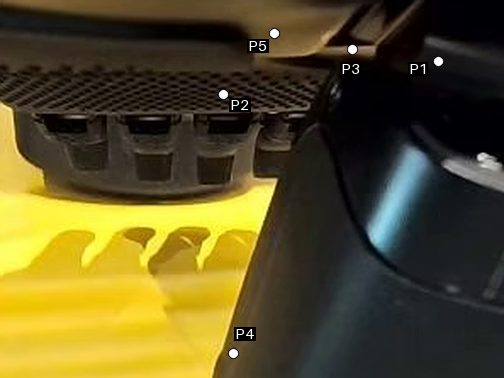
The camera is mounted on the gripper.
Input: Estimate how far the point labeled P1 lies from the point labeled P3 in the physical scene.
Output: About 0.6 in
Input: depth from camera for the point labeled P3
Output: About 2.6 in
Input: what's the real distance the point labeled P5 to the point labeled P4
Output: About 1.7 in
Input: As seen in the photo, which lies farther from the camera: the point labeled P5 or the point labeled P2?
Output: The point labeled P2
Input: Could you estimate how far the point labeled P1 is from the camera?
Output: About 2.1 in
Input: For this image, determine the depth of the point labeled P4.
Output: About 2.8 in
